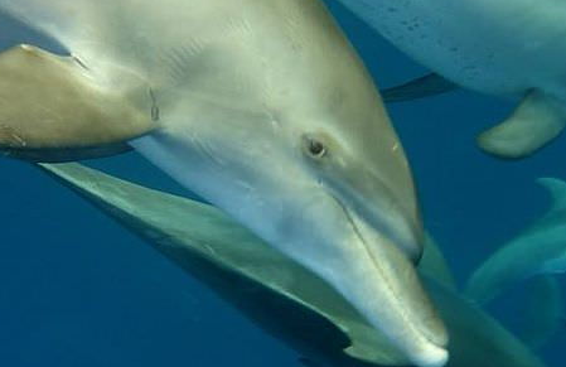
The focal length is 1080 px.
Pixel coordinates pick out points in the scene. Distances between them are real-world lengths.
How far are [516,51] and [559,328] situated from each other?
24.6 ft

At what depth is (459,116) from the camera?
1225 cm

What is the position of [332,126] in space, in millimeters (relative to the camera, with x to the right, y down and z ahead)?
(147, -170, 3255)

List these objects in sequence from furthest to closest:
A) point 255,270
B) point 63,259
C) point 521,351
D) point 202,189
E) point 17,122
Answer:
point 63,259, point 521,351, point 255,270, point 202,189, point 17,122

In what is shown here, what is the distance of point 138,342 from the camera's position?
11.2 metres

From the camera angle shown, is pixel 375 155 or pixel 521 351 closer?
pixel 375 155

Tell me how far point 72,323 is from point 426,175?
4355mm

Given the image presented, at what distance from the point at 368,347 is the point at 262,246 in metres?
0.78

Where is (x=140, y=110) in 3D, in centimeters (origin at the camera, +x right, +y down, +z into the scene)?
(-41, -21, 313)

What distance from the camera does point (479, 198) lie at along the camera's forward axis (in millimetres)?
12819

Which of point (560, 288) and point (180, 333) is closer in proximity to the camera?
point (180, 333)

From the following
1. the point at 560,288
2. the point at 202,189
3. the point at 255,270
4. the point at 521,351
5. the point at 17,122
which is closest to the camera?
the point at 17,122

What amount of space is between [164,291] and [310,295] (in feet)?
18.8

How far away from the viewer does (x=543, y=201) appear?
13.0m

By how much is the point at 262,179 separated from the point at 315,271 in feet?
1.17

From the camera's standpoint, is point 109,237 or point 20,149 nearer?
point 20,149

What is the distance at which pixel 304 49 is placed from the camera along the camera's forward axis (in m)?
3.25

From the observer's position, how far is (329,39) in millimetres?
3301

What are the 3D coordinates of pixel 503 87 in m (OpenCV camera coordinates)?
(1.25, -0.55, 6.21)

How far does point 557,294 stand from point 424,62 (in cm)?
553

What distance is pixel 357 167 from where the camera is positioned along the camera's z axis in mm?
3233

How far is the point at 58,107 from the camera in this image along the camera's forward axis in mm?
2933

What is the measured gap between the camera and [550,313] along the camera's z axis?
428 inches
